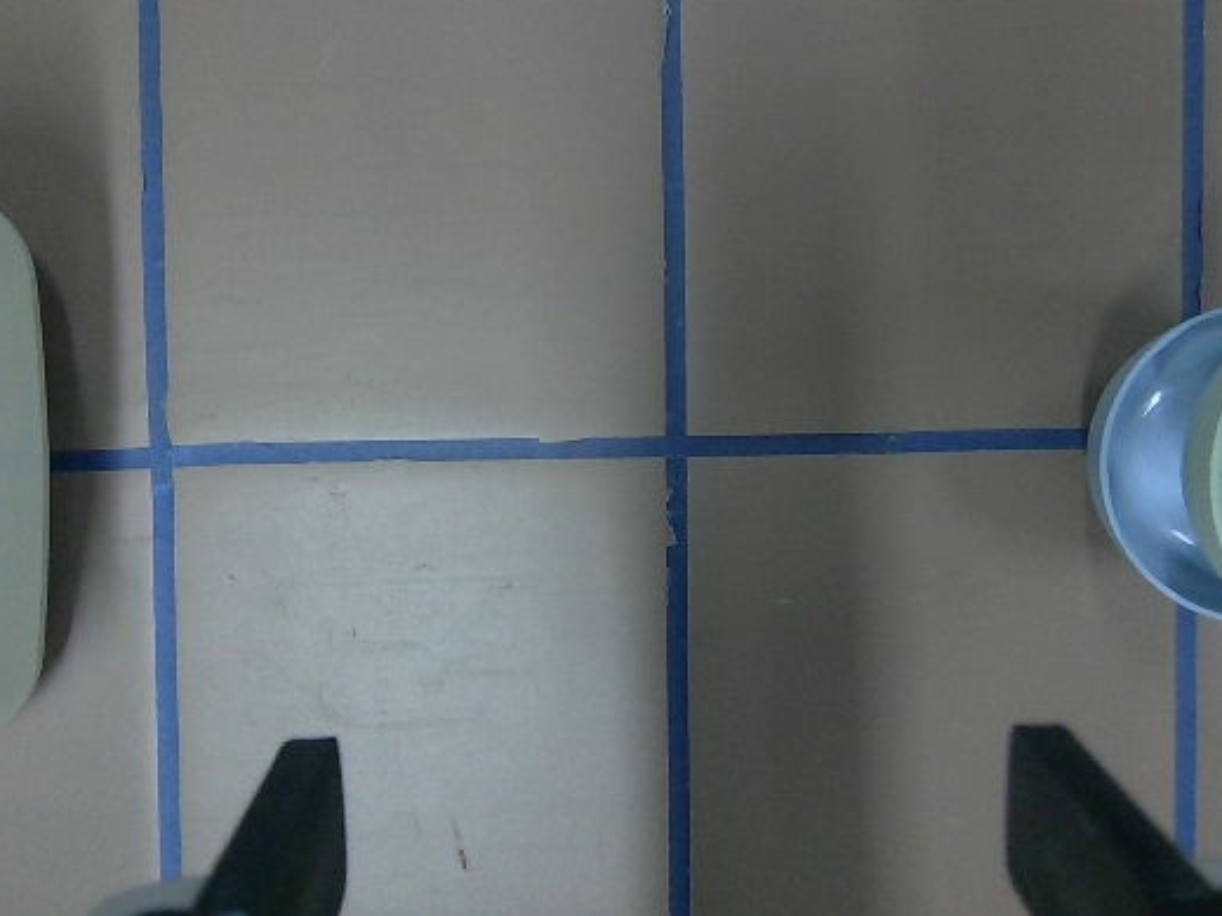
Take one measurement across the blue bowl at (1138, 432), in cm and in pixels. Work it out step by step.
Real span ≈ 11.9 cm
Opposite edges: (1168, 595), (1198, 316)
Apparent span = √((1198 - 1168)² + (595 - 316)²) = 281 px
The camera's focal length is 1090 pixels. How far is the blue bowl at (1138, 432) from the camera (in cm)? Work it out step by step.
Distance = focal length · real span / apparent span = 1090 · 11.9 / 281 = 46.2 cm
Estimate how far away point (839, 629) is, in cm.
51.1
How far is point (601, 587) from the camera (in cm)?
51.0
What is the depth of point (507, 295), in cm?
50.5
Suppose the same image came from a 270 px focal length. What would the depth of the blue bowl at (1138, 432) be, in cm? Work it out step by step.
Distance = focal length · real span / apparent span = 270 · 11.9 / 281 = 11.4 cm
